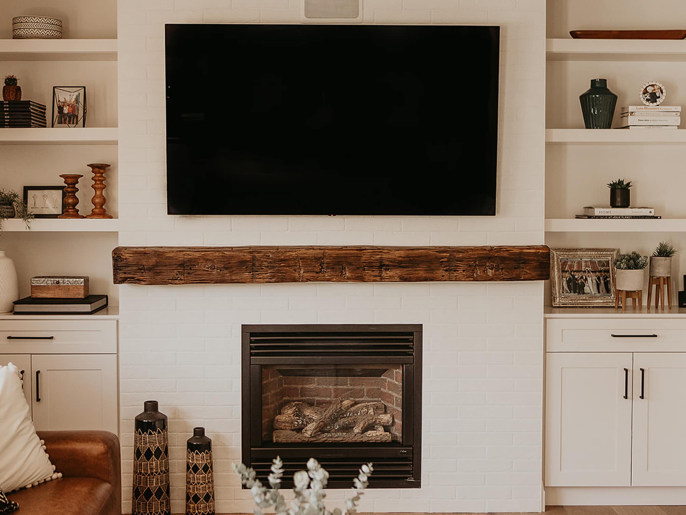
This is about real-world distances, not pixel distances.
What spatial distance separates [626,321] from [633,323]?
31mm

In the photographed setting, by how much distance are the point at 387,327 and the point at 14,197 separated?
1953 millimetres

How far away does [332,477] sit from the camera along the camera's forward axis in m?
3.43

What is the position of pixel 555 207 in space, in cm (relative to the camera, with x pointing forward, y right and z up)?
(377, 109, 26)

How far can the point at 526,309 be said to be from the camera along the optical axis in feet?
11.3

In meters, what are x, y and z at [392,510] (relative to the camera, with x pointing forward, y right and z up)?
(3.42, 0.23, -1.18)

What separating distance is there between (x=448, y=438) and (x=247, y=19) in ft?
7.04

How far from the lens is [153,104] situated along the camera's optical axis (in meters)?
3.26

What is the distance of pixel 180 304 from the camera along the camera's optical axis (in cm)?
334

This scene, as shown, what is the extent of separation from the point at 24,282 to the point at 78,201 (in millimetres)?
533

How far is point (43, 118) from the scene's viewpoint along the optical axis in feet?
11.5

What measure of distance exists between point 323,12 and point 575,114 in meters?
1.40

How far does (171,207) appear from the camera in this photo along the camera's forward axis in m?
3.24

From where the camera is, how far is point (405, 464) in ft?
11.3

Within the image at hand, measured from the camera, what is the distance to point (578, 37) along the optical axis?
350 centimetres

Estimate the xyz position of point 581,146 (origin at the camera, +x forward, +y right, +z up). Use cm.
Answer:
(376, 122, 57)

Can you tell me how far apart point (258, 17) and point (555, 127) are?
160 centimetres

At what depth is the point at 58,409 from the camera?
3.40 m
